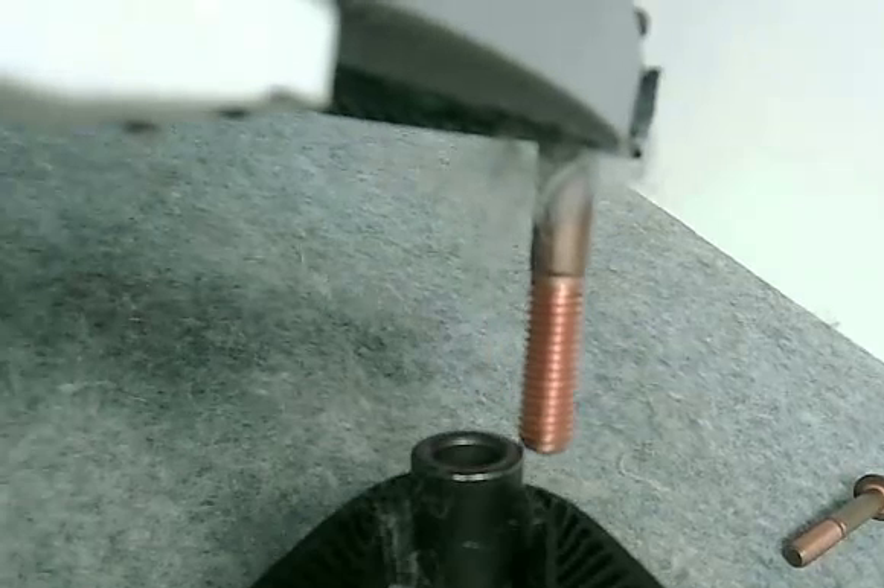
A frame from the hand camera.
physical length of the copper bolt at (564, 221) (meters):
0.047
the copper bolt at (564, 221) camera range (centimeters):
10.6
